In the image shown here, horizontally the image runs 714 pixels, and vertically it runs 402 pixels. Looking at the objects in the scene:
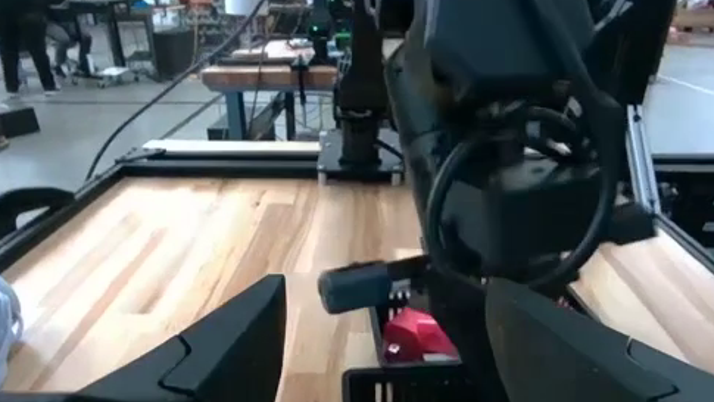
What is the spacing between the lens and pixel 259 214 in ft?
2.077

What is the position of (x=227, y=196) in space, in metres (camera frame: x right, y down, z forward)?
(-0.188, -0.006, 0.688)

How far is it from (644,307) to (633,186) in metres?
0.269

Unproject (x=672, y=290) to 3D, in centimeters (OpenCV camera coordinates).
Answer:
(31.0, 8.9, 47.1)

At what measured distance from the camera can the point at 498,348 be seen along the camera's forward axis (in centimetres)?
9.9

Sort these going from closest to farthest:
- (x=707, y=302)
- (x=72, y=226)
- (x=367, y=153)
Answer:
(x=707, y=302) < (x=72, y=226) < (x=367, y=153)

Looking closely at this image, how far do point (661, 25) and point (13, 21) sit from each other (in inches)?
200.67

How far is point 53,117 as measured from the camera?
169.24 inches

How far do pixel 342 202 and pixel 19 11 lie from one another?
15.994ft

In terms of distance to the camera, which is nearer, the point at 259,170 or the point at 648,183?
the point at 648,183

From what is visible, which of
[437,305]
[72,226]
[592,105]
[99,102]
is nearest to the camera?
[592,105]

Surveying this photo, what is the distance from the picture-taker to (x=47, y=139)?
375.9cm

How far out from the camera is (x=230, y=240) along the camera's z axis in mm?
563

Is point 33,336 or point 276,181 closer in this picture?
point 33,336

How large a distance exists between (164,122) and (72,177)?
42.01 inches

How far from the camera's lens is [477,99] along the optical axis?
0.642 ft

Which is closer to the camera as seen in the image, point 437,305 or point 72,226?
point 437,305

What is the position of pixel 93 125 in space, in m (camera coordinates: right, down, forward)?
(-2.282, -0.650, 4.074)

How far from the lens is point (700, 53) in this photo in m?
4.869

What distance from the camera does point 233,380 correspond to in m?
0.069

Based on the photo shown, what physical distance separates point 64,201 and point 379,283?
536mm

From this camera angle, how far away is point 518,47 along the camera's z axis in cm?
19.2

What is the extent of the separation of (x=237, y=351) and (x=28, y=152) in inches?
164.57
